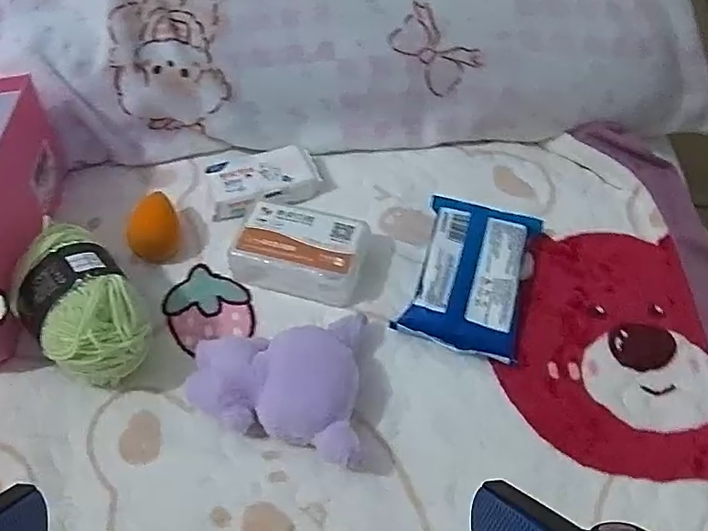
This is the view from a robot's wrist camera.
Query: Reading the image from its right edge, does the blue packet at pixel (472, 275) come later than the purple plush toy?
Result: no
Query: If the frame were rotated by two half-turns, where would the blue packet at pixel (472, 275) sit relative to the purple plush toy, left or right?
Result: right
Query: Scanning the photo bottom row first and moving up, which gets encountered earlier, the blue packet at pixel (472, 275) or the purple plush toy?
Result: the purple plush toy
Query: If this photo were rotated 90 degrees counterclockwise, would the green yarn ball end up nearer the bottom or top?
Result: bottom
